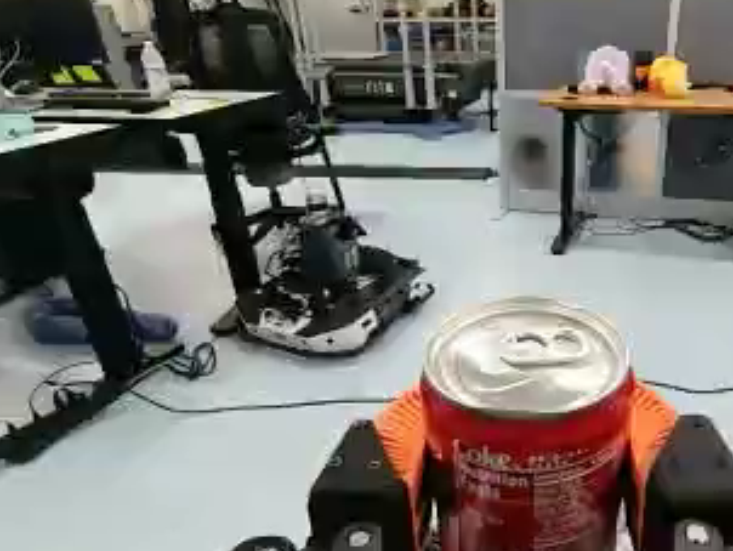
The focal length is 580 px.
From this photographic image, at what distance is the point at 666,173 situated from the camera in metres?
2.71

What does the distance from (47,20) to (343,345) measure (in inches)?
48.44

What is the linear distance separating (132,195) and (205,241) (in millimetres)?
1212

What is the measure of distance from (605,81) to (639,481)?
8.392 ft

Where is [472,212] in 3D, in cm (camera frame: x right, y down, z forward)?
(61.1, -35.9, 332.1)

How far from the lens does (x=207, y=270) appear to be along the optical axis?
9.582 ft

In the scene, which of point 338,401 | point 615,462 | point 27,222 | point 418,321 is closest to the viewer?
point 615,462

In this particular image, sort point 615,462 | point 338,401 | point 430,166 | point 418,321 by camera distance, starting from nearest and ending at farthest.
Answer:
1. point 615,462
2. point 338,401
3. point 418,321
4. point 430,166

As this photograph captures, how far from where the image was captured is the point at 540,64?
2.81 m

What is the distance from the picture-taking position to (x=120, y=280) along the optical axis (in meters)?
2.94

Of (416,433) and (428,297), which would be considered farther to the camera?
(428,297)

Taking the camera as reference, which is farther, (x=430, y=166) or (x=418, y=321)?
(x=430, y=166)

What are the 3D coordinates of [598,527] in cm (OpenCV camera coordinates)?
(6.3, 7.0, 14.8)

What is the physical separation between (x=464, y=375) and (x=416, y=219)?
3.17 meters

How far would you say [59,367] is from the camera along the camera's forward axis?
89.91 inches

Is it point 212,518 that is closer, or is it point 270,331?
point 212,518

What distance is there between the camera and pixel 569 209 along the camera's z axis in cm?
269.3

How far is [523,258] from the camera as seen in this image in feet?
8.65

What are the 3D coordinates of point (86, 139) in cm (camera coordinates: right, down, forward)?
(-64.5, -32.2, 163.9)

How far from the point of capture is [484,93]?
6.00 m

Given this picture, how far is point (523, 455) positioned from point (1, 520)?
5.871 ft

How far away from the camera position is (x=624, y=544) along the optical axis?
0.29 metres

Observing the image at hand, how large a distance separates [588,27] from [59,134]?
2182 mm
